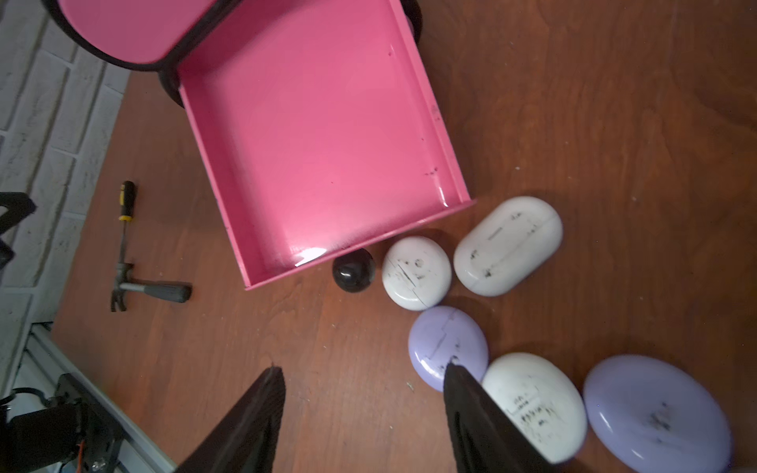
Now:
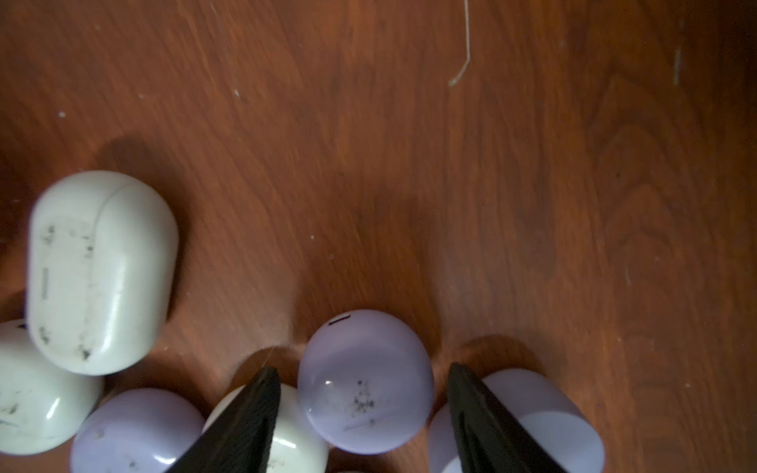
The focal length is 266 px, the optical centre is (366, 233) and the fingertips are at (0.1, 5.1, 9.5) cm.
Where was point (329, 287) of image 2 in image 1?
[635, 336]
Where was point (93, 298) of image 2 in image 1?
[515, 252]
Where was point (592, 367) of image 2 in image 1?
out of view
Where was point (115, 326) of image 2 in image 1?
[511, 271]
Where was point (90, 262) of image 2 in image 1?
[527, 236]
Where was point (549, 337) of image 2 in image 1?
out of view
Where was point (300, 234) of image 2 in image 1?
[632, 291]
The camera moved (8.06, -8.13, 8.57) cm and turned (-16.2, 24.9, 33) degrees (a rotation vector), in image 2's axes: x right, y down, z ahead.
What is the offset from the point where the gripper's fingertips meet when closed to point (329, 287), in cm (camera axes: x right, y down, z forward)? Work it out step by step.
Same point in image 1: (635, 336)
Lens distortion: small
Without the rotation = (635, 336) rotated by (16.2, -24.9, -33) degrees = (460, 151)
Shift in y = 151 - 287 = -136 px
Pixels from centre = 151 - 233 = -82 px
Depth = (focal length · move down - pixels from centre · move ahead) / shift = (266 · (-8.13) - (-82) · 8.57) / (-136) = (-2162.58 - (-702.74)) / (-136) = -1459.84 / (-136) = 10.7 cm
Right of the camera ≈ -1.5 cm
Down from the camera ≈ 2.0 cm
Offset = (right, down, depth) - fingertips = (-1.5, 2.0, 10.7) - (0.1, 5.1, 9.5) = (-1.6, -3.1, 1.2) cm
Would closing now pinch that exact spot? no
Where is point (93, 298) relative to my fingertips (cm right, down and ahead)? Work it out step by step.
Same point in image 1: (515, 252)
Lens distortion: small
Without the rotation = (515, 252) rotated by (16.2, -24.9, -33) degrees = (362, 133)
Shift in x = 362 - 93 = 269 px
Pixels from centre = 362 - 366 = -4 px
Depth = (focal length · move right - pixels from centre · move ahead) / shift = (266 · 8.06 - (-4) · 8.57) / 269 = (2143.96 - (-34.28)) / 269 = 2178.24 / 269 = 8.1 cm
Right of the camera = (x - centre x) · depth / focal length = (93 - 366) · 8.1 / 266 = -8.3 cm
Down from the camera = (y - centre y) · depth / focal length = (298 - 233) · 8.1 / 266 = 2.0 cm
Offset = (right, down, depth) - fingertips = (-8.3, 2.0, 8.1) - (0.1, 5.1, 9.5) = (-8.4, -3.1, -1.4) cm
Would closing now pinch that exact spot? no
